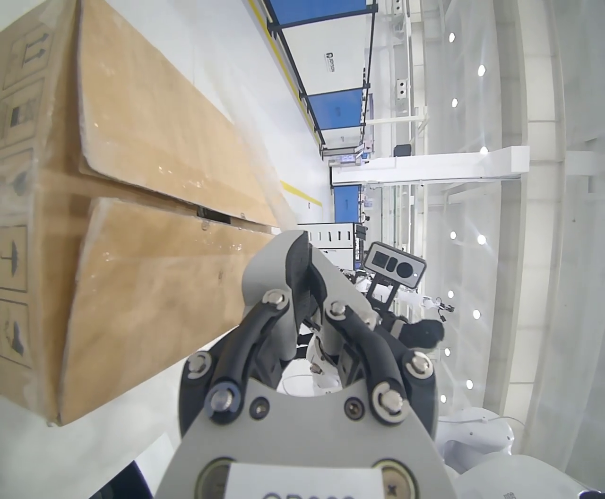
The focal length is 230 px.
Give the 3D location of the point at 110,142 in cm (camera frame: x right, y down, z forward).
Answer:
(-9.7, -5.2, 10.4)

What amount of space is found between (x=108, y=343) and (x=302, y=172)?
393.7 centimetres

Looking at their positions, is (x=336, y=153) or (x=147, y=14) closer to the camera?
(x=147, y=14)

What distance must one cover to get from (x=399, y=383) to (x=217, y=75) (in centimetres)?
196.1

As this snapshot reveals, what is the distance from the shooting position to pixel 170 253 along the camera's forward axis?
6.10 inches

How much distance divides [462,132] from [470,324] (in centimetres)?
556.2

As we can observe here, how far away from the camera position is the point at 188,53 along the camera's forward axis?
1.185 metres

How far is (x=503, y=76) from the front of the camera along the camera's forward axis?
5.090 m

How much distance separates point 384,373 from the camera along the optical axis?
0.213 ft

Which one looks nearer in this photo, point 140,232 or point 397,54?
point 140,232

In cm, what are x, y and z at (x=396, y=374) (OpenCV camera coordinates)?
(2.6, 3.7, 6.5)

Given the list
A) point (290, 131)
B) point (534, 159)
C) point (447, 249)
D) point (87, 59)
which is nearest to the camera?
point (87, 59)

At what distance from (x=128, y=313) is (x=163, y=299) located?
26 millimetres

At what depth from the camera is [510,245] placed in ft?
18.602

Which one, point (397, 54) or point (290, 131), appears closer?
point (290, 131)

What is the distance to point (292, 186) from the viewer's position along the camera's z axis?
3295 mm

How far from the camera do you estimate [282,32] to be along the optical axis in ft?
7.599

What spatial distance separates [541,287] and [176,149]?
7.562 m

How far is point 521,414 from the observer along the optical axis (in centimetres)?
507.9

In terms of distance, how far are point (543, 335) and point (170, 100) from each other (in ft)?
25.838

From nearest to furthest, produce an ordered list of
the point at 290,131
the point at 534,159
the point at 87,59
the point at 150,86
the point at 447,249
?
the point at 87,59 → the point at 150,86 → the point at 290,131 → the point at 534,159 → the point at 447,249

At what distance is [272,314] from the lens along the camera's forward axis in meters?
0.085

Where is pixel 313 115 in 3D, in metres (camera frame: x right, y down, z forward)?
(0.085, -2.464, 4.090)
